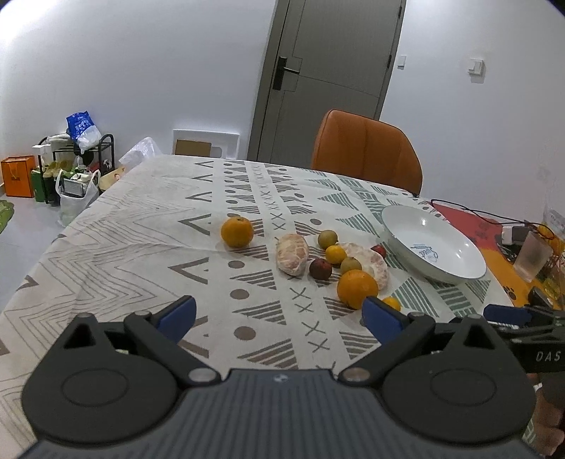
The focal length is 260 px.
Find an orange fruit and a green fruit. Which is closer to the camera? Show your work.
Orange fruit: pixel (356, 284), depth ≈ 25.0 cm
Green fruit: pixel (326, 238), depth ≈ 34.2 cm
Depths: 25.0 < 34.2
Closer: orange fruit
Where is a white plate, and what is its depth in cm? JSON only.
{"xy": [426, 241], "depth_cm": 42.4}
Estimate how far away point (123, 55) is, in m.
1.20
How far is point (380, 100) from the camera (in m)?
1.64
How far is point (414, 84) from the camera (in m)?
1.29
